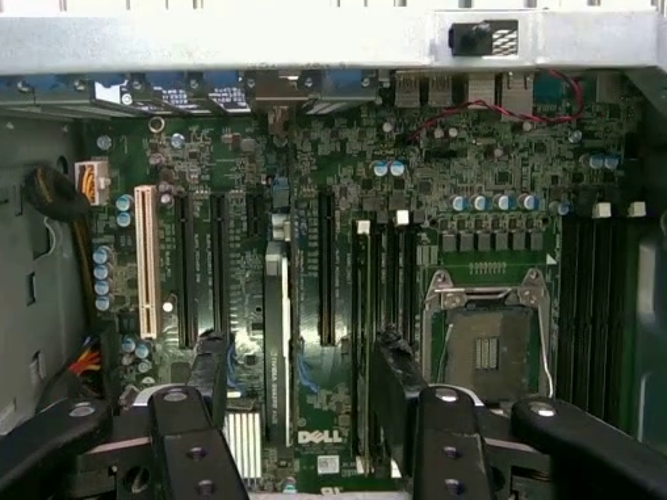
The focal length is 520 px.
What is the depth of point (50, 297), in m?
0.261
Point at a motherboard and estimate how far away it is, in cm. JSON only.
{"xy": [322, 250], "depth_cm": 29.8}
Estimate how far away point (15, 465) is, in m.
0.078
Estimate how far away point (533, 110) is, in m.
0.294
